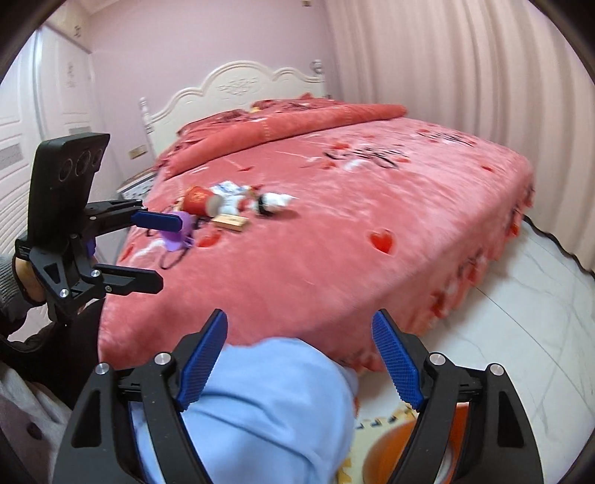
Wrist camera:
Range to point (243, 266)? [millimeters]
331 mm
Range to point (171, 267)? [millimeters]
347 mm
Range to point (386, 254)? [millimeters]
334 mm
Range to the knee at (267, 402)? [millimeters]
175 mm
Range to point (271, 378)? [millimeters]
201 mm
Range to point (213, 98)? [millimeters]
1698 mm
